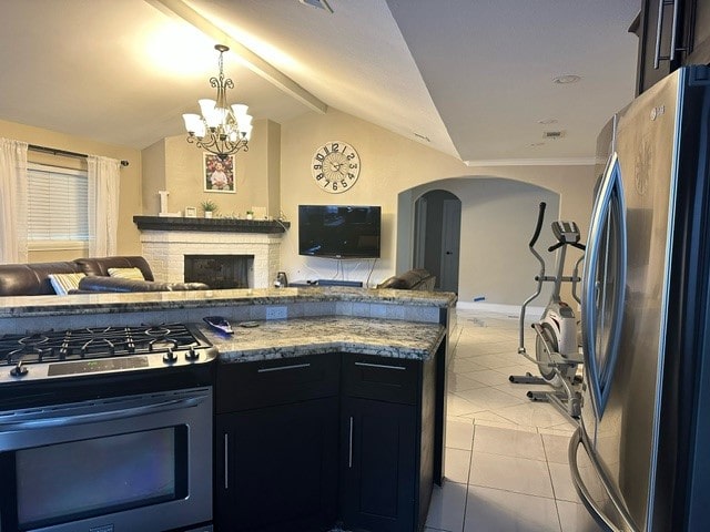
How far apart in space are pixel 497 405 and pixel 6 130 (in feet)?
19.6

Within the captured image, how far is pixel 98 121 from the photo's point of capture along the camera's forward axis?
595cm

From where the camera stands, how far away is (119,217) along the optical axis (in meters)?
6.85

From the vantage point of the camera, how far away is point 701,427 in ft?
3.13

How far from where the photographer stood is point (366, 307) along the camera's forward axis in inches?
104

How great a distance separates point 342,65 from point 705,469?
402 cm

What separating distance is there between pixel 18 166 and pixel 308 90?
3727mm

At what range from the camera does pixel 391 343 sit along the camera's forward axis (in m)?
1.99

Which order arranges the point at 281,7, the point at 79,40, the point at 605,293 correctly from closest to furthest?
the point at 605,293 → the point at 281,7 → the point at 79,40

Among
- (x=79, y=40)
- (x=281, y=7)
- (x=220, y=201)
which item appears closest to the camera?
(x=281, y=7)

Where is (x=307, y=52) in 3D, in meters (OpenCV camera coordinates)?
(-0.43, -1.96, 4.27)

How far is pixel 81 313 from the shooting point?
80.8 inches

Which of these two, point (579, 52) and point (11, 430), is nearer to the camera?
point (11, 430)

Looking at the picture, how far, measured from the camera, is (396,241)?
7418 millimetres

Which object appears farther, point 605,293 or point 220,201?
point 220,201

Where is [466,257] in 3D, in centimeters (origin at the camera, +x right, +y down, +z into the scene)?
(204, -15, 850)

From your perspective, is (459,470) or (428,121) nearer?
(459,470)

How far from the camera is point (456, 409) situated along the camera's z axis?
12.2ft

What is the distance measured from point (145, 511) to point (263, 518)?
0.47m

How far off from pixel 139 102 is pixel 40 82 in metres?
1.14

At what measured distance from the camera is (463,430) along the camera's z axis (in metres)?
3.33

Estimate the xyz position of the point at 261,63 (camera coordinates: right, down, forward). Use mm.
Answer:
(-1102, -2379, 5457)

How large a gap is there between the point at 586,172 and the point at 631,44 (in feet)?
14.1
